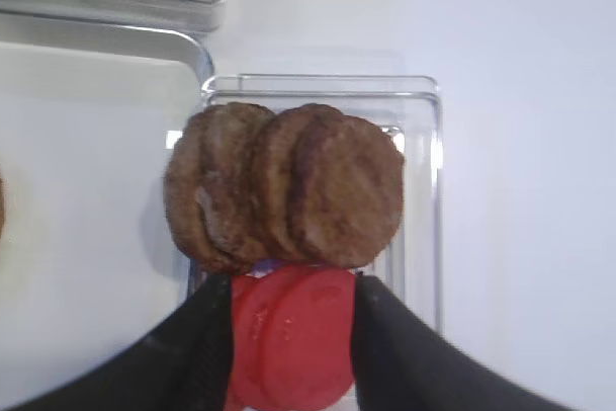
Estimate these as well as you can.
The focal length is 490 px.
For the fingertips to be even with the tomato slice at (306, 374), the arm must advance 12.1 centimeters.
In the end effector frame, the vertical misalignment between the approach axis and the tomato slice at (306, 374) is 11.9 centimeters down.
